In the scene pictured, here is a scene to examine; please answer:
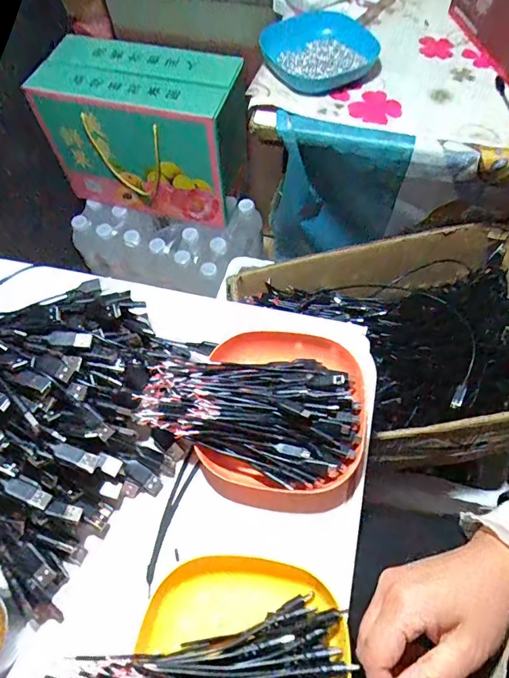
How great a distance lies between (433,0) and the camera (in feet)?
2.045

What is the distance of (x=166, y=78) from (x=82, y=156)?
21.7cm

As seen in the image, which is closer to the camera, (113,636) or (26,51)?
(113,636)

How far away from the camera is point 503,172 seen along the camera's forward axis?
53.4cm

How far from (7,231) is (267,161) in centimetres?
52.5

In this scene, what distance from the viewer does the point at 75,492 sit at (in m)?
0.356

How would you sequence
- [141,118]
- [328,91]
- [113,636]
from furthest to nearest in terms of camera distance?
[141,118] → [328,91] → [113,636]

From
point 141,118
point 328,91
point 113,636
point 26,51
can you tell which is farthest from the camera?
point 26,51

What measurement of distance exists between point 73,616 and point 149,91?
0.693m

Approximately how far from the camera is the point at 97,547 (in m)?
0.360

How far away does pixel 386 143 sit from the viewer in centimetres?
53.2

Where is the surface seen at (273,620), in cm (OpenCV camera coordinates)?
(1.3, 19.7, 31.5)

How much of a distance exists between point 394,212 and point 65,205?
632 mm

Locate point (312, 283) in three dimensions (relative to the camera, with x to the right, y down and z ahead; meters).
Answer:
(0.087, -0.084, 0.674)

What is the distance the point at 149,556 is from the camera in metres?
0.355

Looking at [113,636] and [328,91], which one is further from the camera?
[328,91]

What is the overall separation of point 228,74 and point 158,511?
64.1cm

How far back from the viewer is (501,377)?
26.29 inches

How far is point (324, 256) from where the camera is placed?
65.6 cm

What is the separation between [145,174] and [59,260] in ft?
0.929

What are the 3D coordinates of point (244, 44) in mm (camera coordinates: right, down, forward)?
(-15, -447, 683)

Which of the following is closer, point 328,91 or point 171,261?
point 328,91

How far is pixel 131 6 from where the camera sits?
716mm
